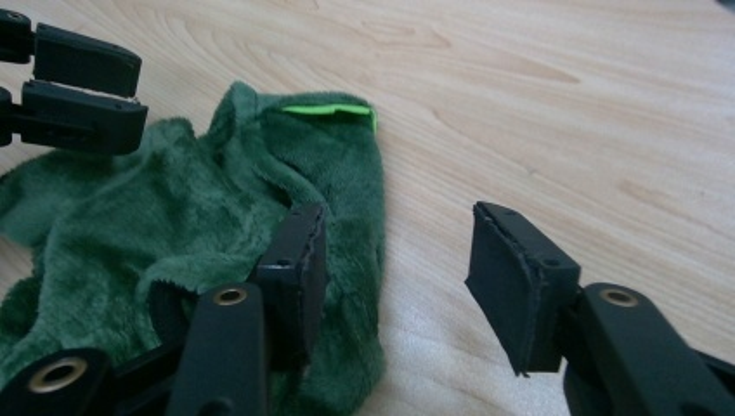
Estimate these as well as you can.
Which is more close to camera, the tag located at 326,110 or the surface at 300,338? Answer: I'd say the surface at 300,338.
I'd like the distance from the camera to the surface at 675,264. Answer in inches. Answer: It's roughly 5.3 in from the lens.
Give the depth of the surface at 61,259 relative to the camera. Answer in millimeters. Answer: Somewhere near 136 mm.
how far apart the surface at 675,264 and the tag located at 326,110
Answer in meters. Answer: Roughly 0.146 m in a straight line.
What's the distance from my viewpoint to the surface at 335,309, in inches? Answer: The depth is 4.5 in.
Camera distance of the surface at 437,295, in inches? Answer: Roughly 5.6 in from the viewpoint.
